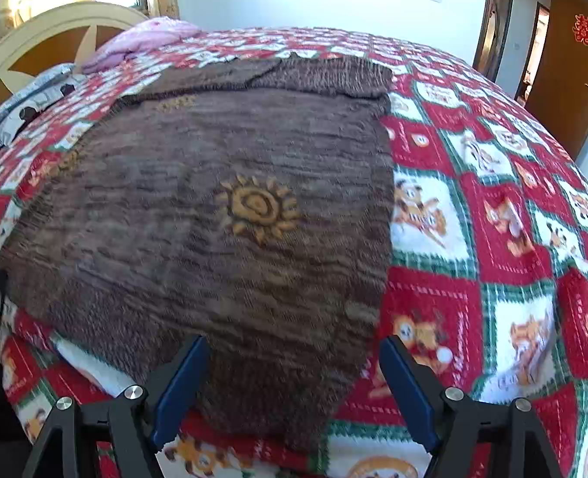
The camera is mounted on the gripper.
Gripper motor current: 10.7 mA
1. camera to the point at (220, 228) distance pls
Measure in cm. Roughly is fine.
About 16 cm
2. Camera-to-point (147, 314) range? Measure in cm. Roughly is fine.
About 13 cm
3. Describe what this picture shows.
A dark brown piece of cloth or clothing with a sun design lies spread over a red patterned bed cover, with two black gripper fingers in the foreground.
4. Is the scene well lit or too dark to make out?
Well lit
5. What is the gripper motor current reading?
10.7 mA
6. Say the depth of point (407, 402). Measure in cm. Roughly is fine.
About 7 cm
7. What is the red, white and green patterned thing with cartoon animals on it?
A bed cover
